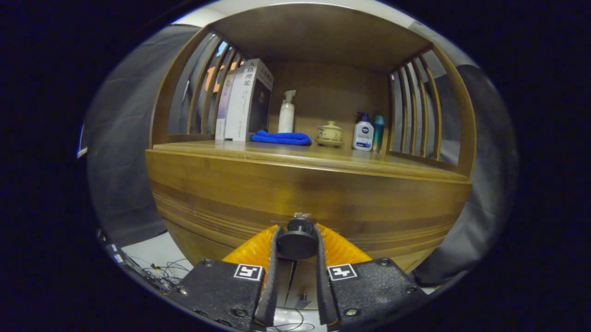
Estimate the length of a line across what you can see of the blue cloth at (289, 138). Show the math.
Actual size ~ 13.9 cm
Edge pixels: (253, 135), (310, 140)
Size in pixels = sqrt((310 - 253)**2 + (140 - 135)**2) = 57 px
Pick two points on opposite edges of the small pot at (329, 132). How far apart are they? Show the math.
Actual size ~ 6.7 cm
Edge pixels: (318, 129), (342, 132)
Size in pixels = sqrt((342 - 318)**2 + (132 - 129)**2) = 24 px
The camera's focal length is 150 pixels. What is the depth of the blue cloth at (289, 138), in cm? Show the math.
Distance from the camera = focal length * actual size / size in pixels = 150 * 13.9 / 57 = 36.6 cm
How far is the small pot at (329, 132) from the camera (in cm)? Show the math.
Distance from the camera = focal length * actual size / size in pixels = 150 * 6.7 / 24 = 41.9 cm
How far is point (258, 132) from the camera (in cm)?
35.1
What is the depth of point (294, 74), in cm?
42.3
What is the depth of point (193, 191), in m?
0.157
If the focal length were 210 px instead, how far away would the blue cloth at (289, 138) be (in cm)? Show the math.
Distance from the camera = focal length * actual size / size in pixels = 210 * 13.9 / 57 = 51.2 cm
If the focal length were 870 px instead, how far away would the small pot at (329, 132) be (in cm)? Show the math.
Distance from the camera = focal length * actual size / size in pixels = 870 * 6.7 / 24 = 242.9 cm
